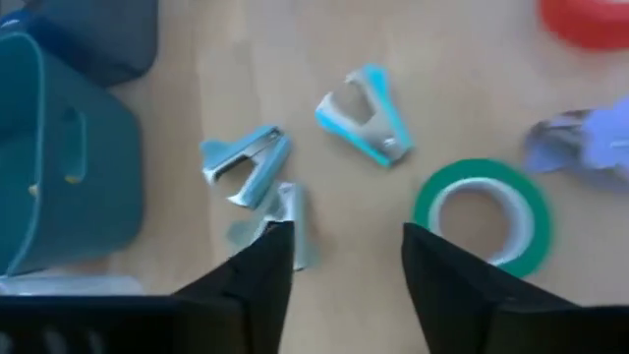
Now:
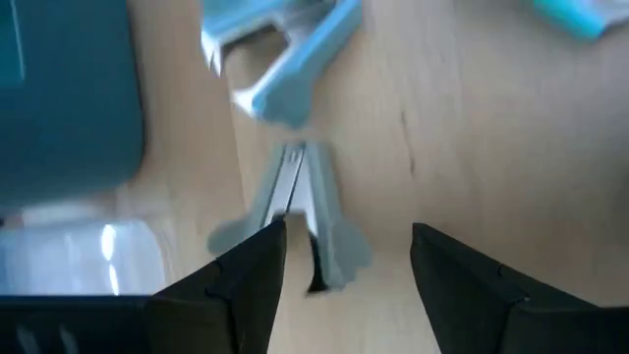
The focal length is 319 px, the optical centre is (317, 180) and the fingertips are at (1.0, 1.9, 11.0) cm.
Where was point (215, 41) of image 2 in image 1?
[212, 172]
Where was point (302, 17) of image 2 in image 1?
[262, 149]
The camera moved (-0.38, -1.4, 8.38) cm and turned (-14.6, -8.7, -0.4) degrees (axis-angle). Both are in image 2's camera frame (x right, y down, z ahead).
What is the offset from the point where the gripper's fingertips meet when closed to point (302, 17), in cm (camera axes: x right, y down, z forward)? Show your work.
In image 1: (262, 149)
Lens distortion: small
Without the rotation = (262, 149) rotated by (14.6, 8.7, 0.4) degrees = (310, 64)
Disparity in y = 64 - 17 = 47 px
Pixels from centre = 64 - 180 = -116 px
Depth = (focal length · move down - pixels from centre · move ahead) / disparity = (319 · (-1.4) - (-116) · 8.38) / 47 = (-446.6 - (-972.08)) / 47 = 525.48 / 47 = 11.2 cm
Right of the camera = (x - centre x) · depth / focal length = (302 - 317) · 11.2 / 319 = -0.5 cm
Down from the camera = (y - centre y) · depth / focal length = (17 - 180) · 11.2 / 319 = -5.7 cm
Offset = (right, down, depth) - fingertips = (-0.5, -5.7, 11.2) - (1.0, 1.9, 11.0) = (-1.5, -7.6, 0.2) cm
Between the fingers? no
